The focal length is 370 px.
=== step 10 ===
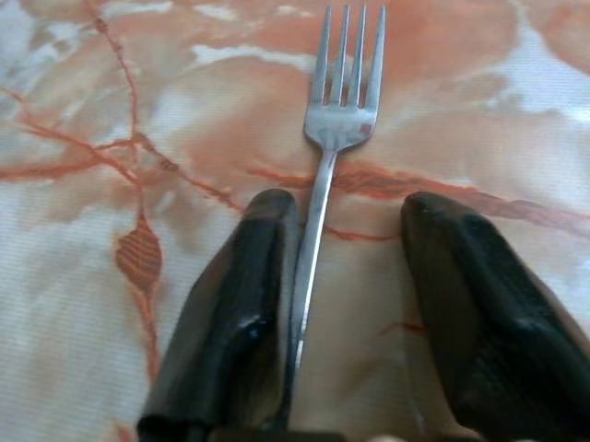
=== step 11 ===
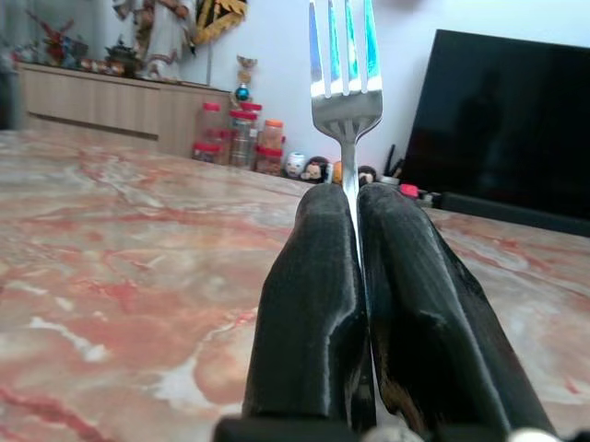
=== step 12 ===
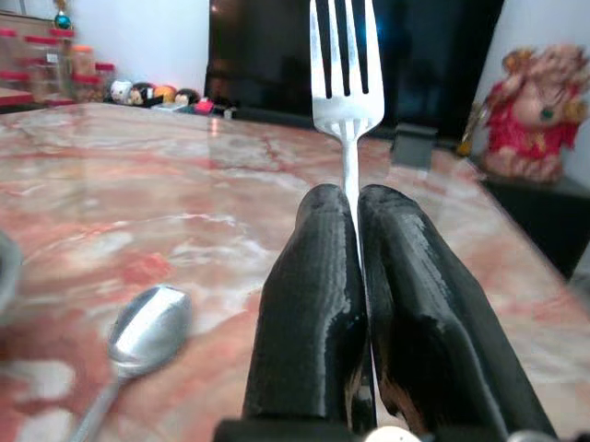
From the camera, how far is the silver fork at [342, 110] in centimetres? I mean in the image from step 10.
12.4
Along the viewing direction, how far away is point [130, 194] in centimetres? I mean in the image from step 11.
58.4
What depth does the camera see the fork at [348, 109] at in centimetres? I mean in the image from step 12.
11.6
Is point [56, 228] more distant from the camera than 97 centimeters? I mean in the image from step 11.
no
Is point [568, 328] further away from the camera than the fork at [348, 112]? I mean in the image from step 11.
yes
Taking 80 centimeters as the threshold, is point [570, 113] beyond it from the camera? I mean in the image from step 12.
yes
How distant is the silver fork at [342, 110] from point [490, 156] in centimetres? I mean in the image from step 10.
4.8
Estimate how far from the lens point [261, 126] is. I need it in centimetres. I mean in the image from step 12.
82.9
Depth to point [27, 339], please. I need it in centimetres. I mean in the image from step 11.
25.9
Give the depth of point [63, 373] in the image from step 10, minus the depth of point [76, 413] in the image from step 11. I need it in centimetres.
-11.4
